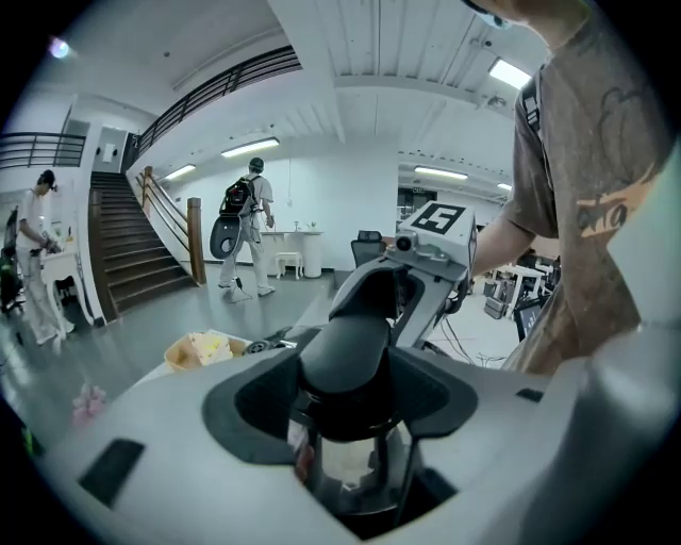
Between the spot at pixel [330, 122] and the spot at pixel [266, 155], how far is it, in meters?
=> 1.42 m
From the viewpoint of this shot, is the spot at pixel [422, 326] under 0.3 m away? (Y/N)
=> Y
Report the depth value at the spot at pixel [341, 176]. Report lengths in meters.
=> 2.59 m
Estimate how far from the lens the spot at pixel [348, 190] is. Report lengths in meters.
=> 2.63 m
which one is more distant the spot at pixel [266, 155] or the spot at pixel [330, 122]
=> The spot at pixel [266, 155]
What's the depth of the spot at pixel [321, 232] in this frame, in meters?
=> 2.51 m
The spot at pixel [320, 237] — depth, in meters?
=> 2.57 m
